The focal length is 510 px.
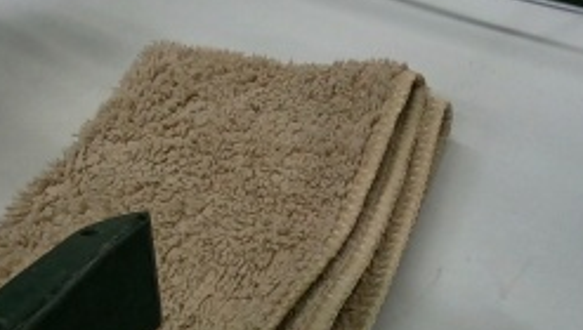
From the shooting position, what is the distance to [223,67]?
202 mm

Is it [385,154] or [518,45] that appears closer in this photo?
[385,154]

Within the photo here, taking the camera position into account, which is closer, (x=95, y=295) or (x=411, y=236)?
(x=95, y=295)

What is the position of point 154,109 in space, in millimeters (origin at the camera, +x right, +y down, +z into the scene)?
(-50, -20, 198)

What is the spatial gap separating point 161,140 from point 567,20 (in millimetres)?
163

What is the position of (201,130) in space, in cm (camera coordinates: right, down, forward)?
(-3.0, -1.2, 18.4)

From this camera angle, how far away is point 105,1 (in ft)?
0.984

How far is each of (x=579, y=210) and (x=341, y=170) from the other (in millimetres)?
72

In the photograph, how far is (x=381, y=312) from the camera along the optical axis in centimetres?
14.1

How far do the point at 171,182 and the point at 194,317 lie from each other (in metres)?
0.050

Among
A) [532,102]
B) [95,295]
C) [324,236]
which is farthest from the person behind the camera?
[532,102]

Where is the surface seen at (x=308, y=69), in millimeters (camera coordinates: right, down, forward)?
(7, -34, 187)

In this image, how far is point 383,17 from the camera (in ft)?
0.745

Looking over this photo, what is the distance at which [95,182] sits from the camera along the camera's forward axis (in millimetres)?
183

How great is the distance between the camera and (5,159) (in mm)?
230

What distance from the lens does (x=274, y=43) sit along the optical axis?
235 mm

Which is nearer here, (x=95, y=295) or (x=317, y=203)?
(x=95, y=295)

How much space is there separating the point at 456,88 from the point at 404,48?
0.108 feet

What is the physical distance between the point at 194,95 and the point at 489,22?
0.402ft

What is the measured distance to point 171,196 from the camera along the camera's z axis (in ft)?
0.554

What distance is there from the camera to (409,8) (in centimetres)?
22.7

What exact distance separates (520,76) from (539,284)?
0.278 ft

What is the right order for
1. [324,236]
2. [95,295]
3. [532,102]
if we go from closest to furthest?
[95,295], [324,236], [532,102]
